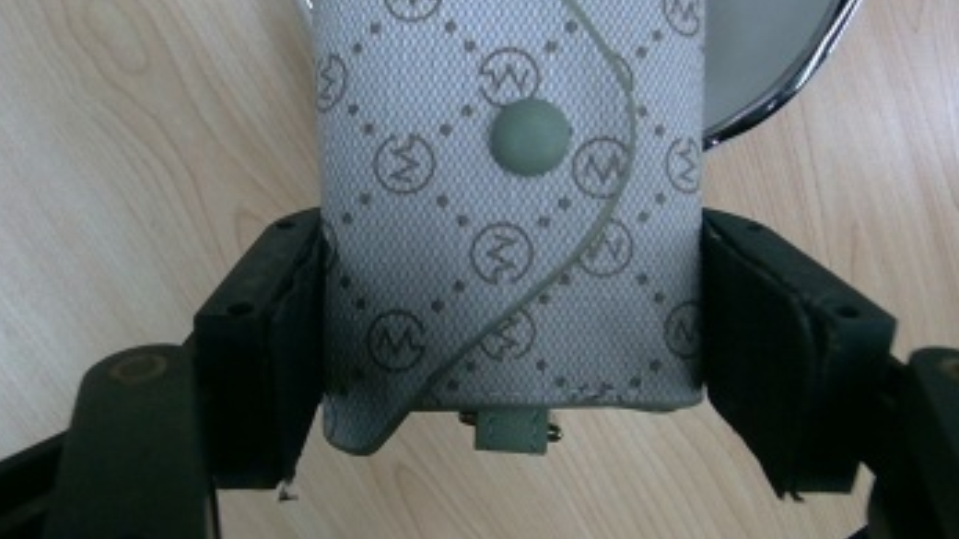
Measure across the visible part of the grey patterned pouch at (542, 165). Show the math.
True span ≈ 4.8 cm
Edges: (324, 165), (697, 165)
Span in pixels = 697 - 324 = 373 px
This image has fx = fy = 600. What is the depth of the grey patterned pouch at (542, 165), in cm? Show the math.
Depth = focal length × true span / span in pixels = 600 × 4.8 / 373 = 7.7 cm
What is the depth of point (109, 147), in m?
0.188
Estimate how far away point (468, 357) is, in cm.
7.6
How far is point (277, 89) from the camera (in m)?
0.197
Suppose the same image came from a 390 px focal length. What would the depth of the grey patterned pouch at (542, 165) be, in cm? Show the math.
Depth = focal length × true span / span in pixels = 390 × 4.8 / 373 = 5.0 cm
